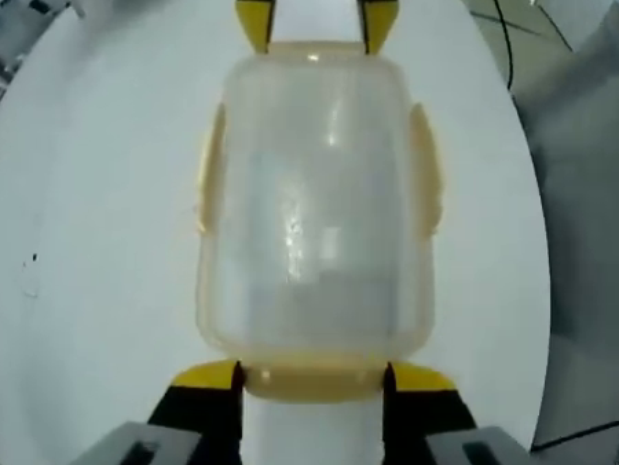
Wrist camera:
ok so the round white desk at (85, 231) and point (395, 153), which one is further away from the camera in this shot round white desk at (85, 231)
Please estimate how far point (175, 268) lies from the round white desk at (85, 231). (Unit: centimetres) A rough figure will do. 14
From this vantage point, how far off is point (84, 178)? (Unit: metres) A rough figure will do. 0.27
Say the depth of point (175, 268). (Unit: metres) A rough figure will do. 0.23
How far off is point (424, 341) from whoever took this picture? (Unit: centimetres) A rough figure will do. 20
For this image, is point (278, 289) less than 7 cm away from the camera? no
